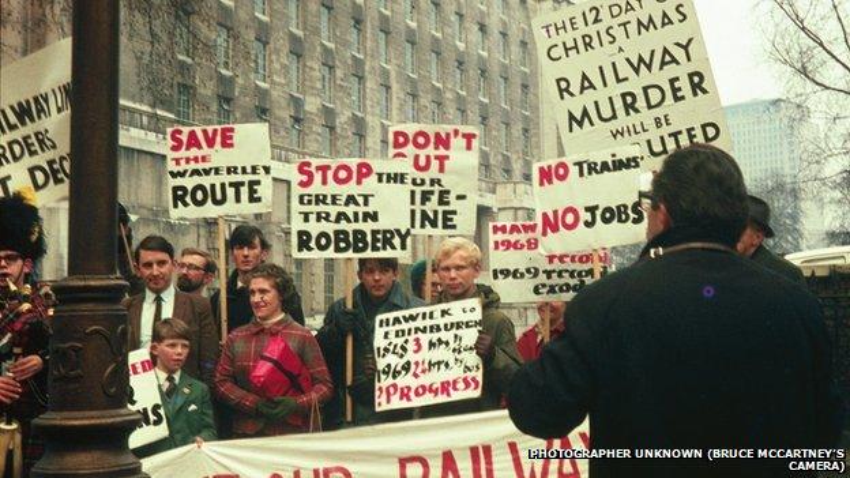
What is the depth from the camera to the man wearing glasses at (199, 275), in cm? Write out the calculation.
Edge pixels: (201, 249), (190, 293)
Real span across the line of sight ≈ 31.8 cm
Apparent span = √((201 - 190)² + (293 - 249)²) = 45 px
Focal length ≈ 1190 px
Depth = focal length × real span / apparent span = 1190 × 31.8 / 45 = 840.9 cm
